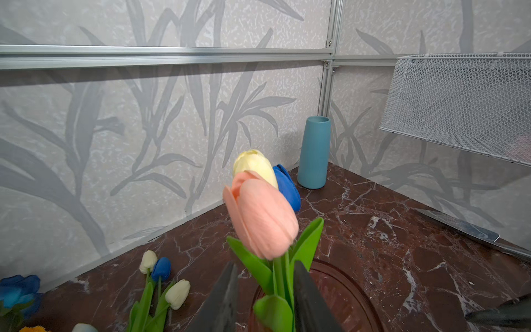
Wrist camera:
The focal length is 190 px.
Q: With one ping from a sonar on the camera, would it pick up the echo off the blue tulip located at (287, 186) after the one off the pink tulip located at (261, 218)?
1. no
2. yes
A: 2
Q: In a depth image where larger numbers mean farther from the camera, which would have the larger value, the blue tulip located at (287, 186) or the pink tulip located at (261, 218)?
1. the pink tulip
2. the blue tulip
A: 2
